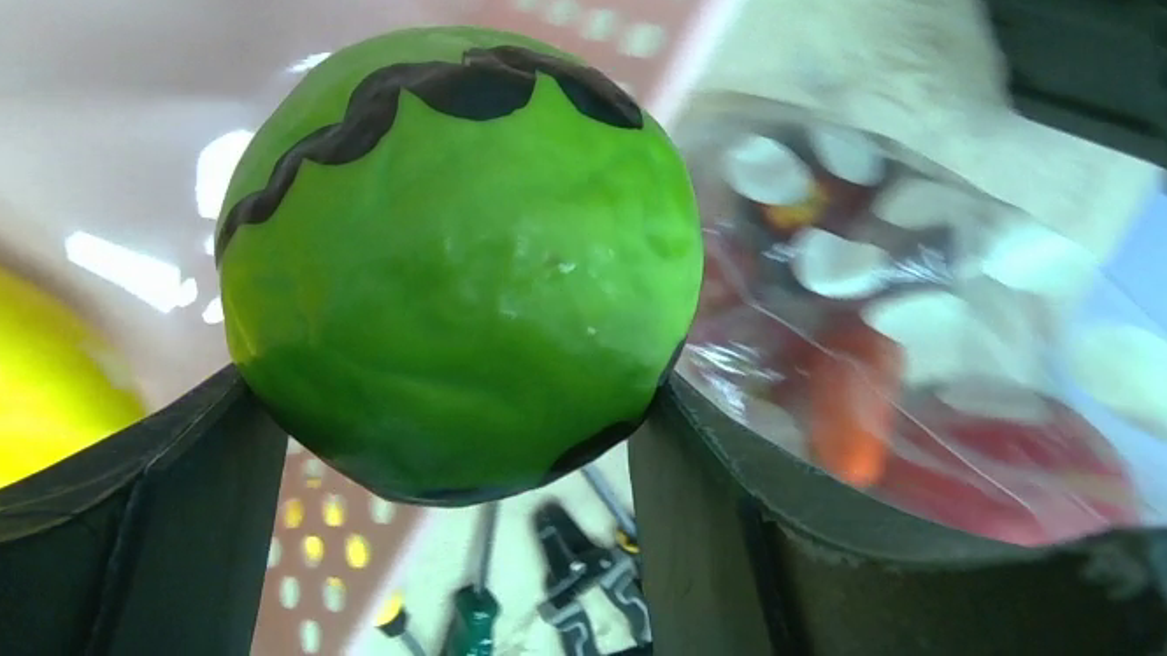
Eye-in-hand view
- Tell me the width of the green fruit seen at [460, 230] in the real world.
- 6.8 centimeters
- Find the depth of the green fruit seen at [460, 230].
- 9.5 centimeters
